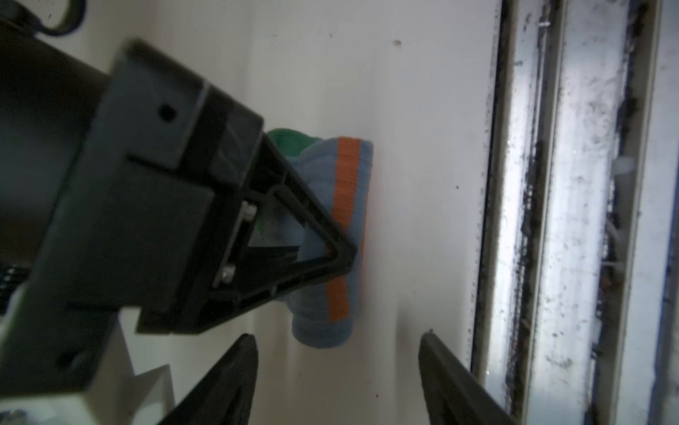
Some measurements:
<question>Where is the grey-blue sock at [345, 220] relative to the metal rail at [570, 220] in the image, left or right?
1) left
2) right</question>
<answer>1</answer>
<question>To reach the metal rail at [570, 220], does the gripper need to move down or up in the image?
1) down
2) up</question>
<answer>2</answer>
